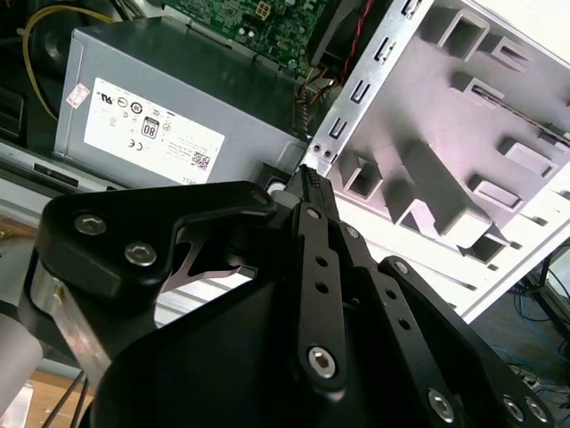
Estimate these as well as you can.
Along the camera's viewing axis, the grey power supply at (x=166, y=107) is 0.201 metres out.
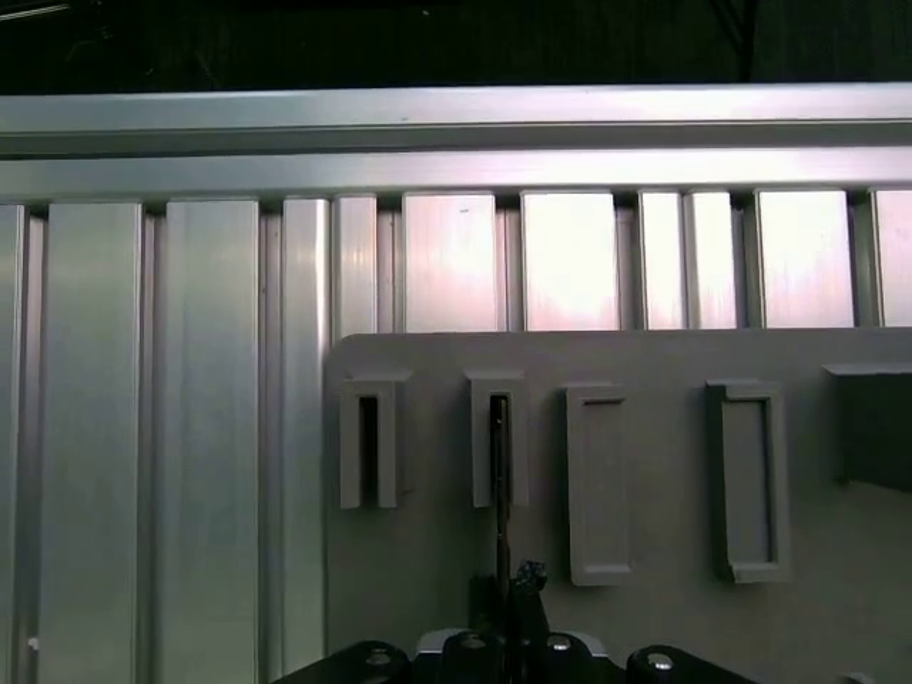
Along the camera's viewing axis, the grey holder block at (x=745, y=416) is 0.171 metres out.
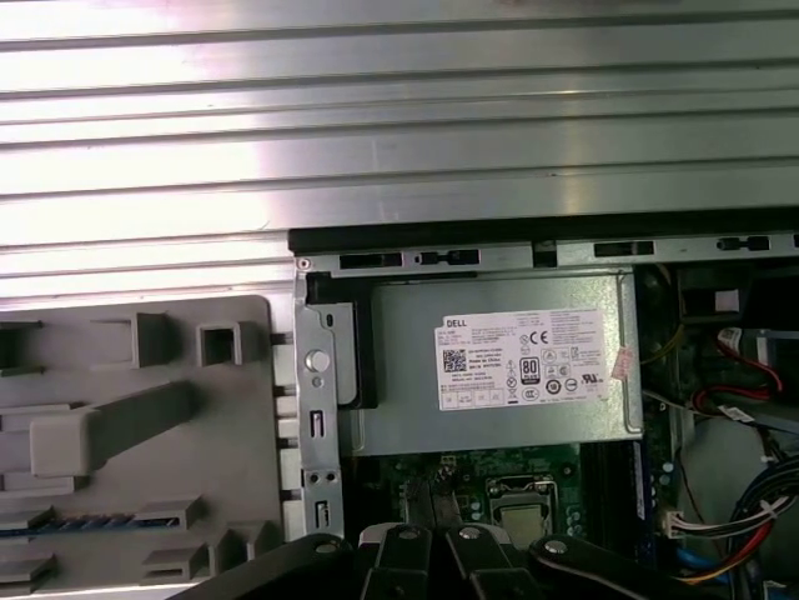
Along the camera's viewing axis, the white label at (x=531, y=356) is 0.224 metres out.
